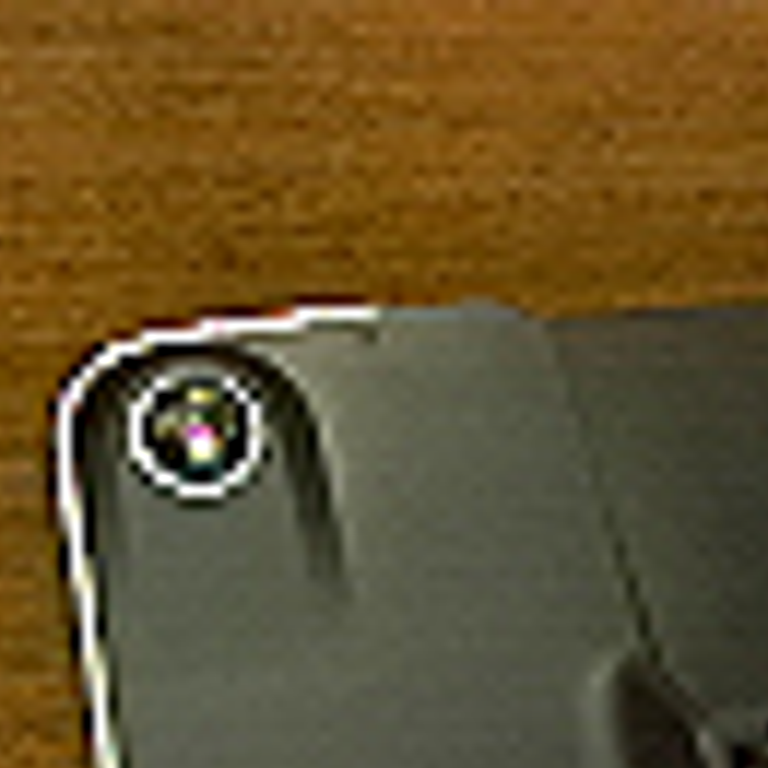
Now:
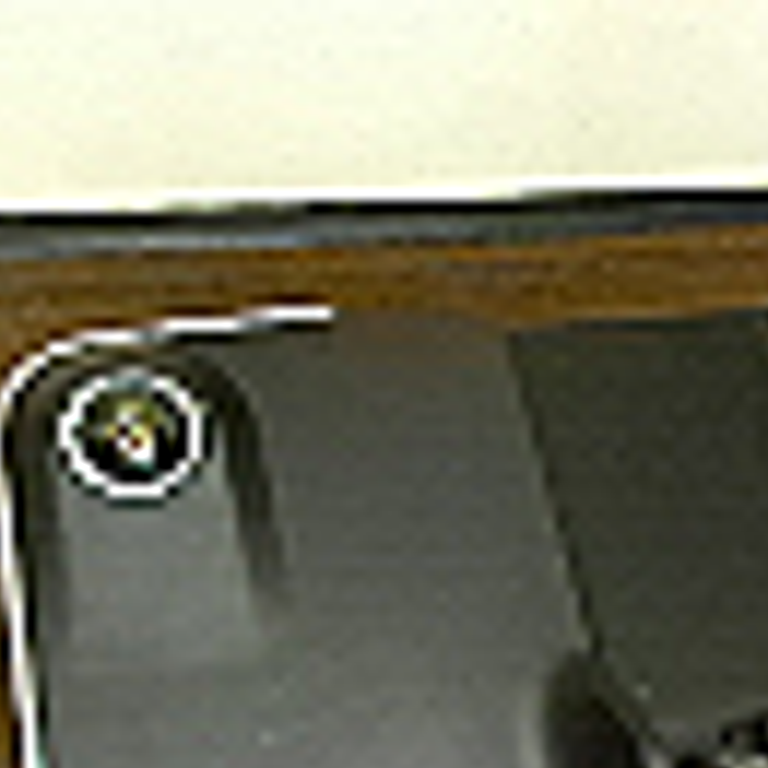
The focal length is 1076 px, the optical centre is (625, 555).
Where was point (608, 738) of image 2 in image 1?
[664, 728]
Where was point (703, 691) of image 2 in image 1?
[751, 681]
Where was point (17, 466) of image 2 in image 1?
[88, 472]
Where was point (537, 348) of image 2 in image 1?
[580, 340]
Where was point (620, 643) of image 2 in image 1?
[667, 635]
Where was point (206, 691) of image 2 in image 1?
[272, 683]
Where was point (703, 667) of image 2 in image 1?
[752, 658]
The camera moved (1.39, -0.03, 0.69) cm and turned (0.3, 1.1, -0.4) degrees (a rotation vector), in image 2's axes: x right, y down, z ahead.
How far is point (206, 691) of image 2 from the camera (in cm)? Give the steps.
In image 1: (272, 683)
Lens distortion: small
Corrected for the turn = (272, 683) rotated by (-0.3, -1.1, 0.4) degrees = (248, 687)
Parallax in x = 248 - 206 = 42 px
Pixels from centre = 248 - 625 = -377 px
Depth = (focal length * move right - pixels from centre * move ahead) / parallax = (1076 * 1.39 - (-377) * 0.69) / 42 = (1495.64 - (-260.13)) / 42 = 1755.77 / 42 = 41.8 cm
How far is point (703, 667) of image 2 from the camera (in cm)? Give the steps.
In image 1: (752, 658)
Lens distortion: small
Corrected for the turn = (752, 658) rotated by (-0.3, -1.1, 0.4) degrees = (730, 664)
Parallax in x = 730 - 703 = 27 px
Pixels from centre = 730 - 625 = 105 px
Depth = (focal length * move right - pixels from centre * move ahead) / parallax = (1076 * 1.39 - 105 * 0.69) / 27 = (1495.64 - 72.45) / 27 = 1423.19 / 27 = 52.7 cm
